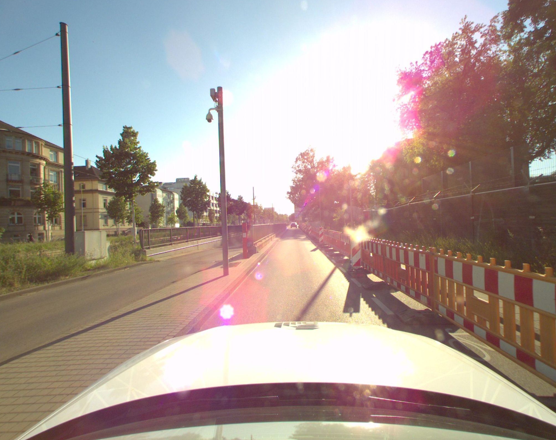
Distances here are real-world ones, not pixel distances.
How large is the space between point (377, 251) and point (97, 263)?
1018cm

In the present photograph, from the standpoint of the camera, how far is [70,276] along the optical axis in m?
8.67

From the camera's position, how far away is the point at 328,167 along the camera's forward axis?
2693 inches

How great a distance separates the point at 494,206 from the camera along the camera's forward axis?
815 cm

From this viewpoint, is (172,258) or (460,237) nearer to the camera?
(460,237)

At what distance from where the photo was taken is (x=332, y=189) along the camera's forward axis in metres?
66.7

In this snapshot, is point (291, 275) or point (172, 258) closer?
point (291, 275)

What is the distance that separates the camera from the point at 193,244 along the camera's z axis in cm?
1927

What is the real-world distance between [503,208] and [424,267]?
19.1ft

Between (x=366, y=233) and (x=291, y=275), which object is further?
(x=366, y=233)

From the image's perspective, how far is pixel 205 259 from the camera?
13372mm

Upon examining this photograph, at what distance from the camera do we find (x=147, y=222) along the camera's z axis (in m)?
80.0

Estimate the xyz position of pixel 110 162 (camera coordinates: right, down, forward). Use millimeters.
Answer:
(-8566, -2907, 14259)

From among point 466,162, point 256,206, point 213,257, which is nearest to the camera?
point 213,257

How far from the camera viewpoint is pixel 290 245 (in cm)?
1881

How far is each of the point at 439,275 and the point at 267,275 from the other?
4.84 m

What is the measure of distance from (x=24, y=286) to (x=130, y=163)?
8838 mm

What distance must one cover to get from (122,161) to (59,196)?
56.3 ft

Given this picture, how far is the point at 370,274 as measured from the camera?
7.64 metres

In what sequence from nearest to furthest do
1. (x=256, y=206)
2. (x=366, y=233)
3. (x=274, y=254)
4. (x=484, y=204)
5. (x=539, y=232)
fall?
1. (x=539, y=232)
2. (x=484, y=204)
3. (x=274, y=254)
4. (x=366, y=233)
5. (x=256, y=206)

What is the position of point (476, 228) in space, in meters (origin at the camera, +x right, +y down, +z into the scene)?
(6.99, 0.31, 9.01)

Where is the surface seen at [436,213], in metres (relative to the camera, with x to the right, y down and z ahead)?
(7.12, -0.28, 11.53)

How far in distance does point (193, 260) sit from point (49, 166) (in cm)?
5130
